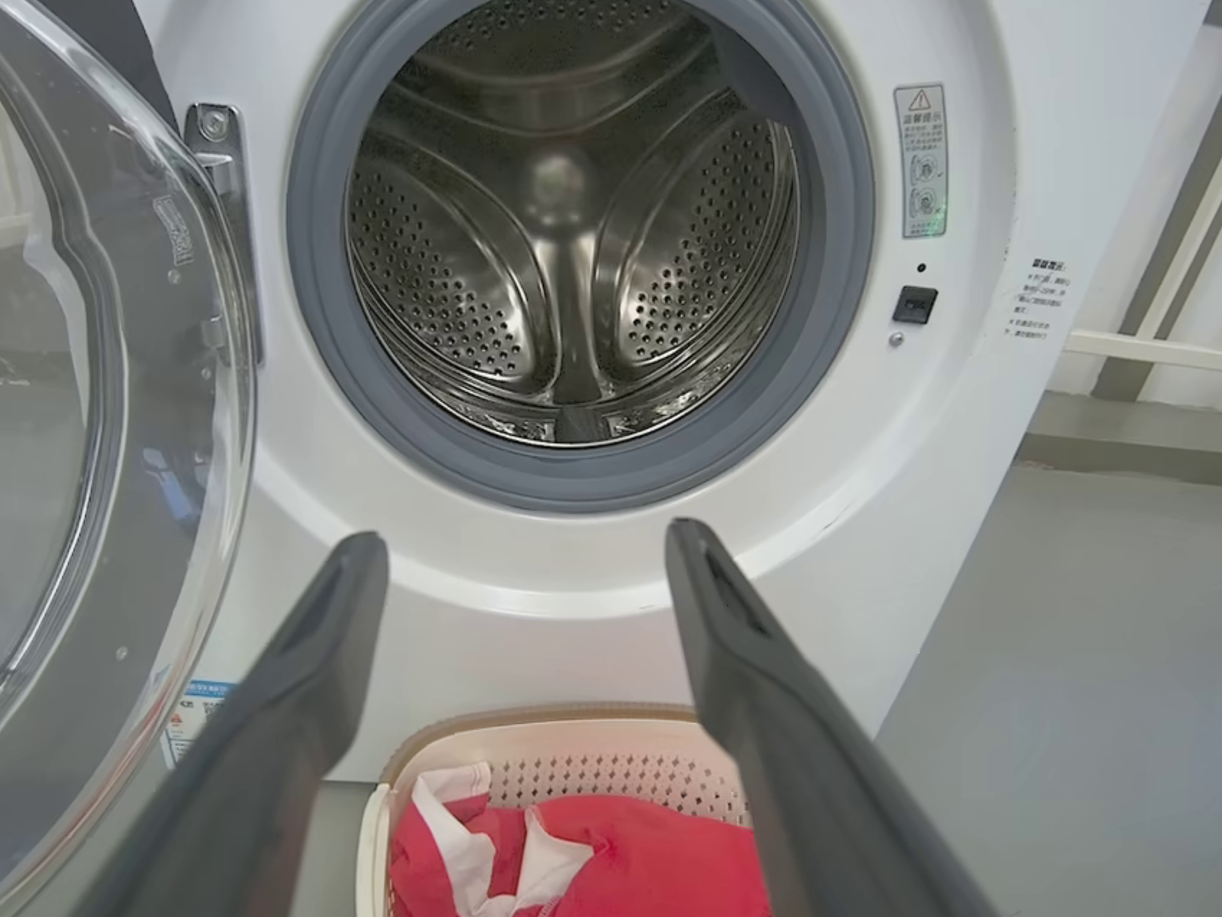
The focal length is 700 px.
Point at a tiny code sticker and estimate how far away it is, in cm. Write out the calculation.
Location: (1042, 288)
Endpoints: (1025, 339), (1052, 260)
Span in the image = √((1052 - 1025)² + (339 - 260)²) = 83 px
Actual span ≈ 4.4 cm
Depth = focal length · actual span / span in the image = 700 · 4.4 / 83 = 37.1 cm
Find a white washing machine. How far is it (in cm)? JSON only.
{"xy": [492, 238], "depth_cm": 66.0}
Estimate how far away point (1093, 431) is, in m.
1.156
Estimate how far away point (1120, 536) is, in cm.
102.1
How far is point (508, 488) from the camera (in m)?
0.444
